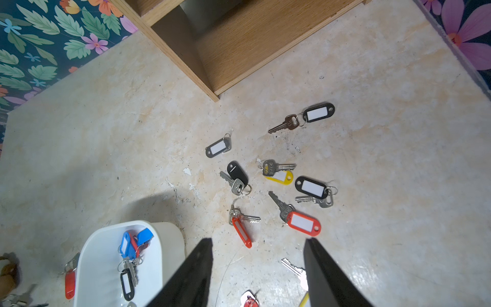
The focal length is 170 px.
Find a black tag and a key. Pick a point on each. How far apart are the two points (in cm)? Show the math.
Black tag: pixel (236, 172), depth ≈ 29.7 cm
Key: pixel (271, 166), depth ≈ 28.2 cm
Offset across the image ≈ 6.1 cm
Depth offset = 29.7 − 28.2 = 1.5 cm
Distance = √(offset across the image² + depth offset²) = √(6.1² + 1.5²) = 6.3 cm
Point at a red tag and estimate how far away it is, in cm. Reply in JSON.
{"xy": [305, 224], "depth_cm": 24.8}
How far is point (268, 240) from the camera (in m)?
0.261
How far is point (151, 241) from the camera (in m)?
0.319
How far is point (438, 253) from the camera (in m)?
0.204
